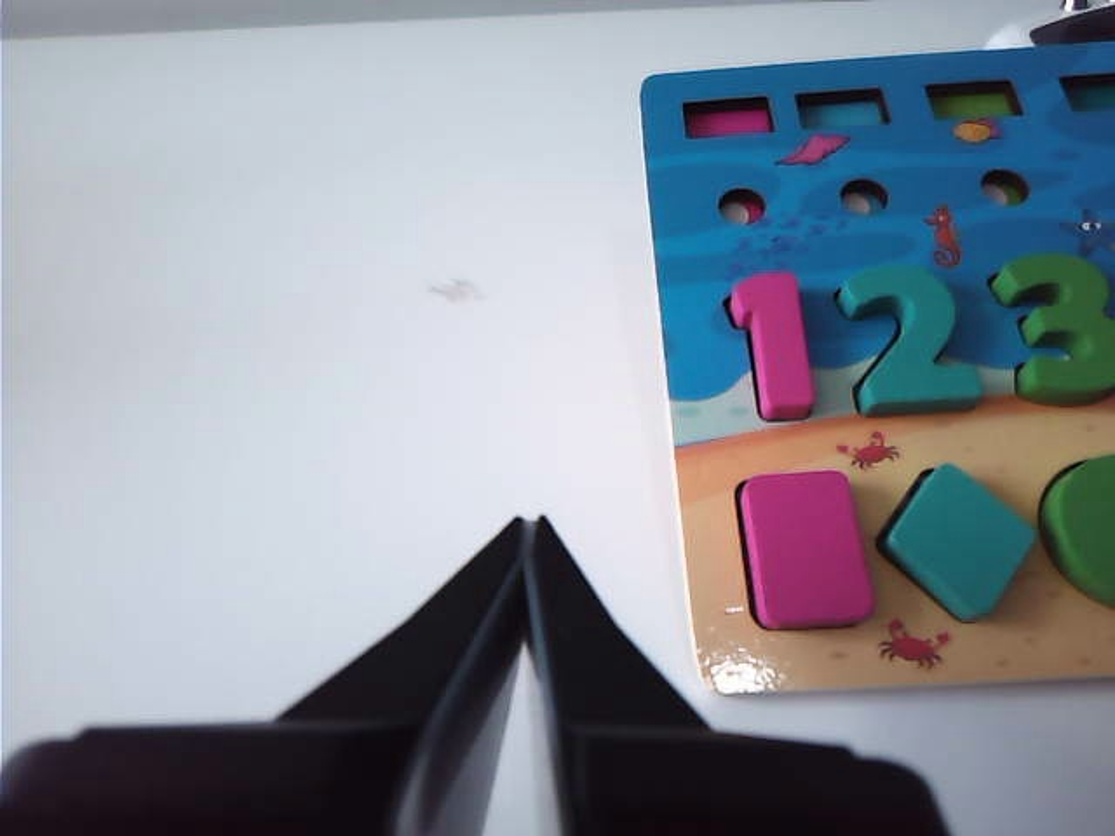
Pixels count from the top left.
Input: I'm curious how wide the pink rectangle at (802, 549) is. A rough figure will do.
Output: 3 cm
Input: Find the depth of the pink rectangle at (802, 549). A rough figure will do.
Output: 18 cm
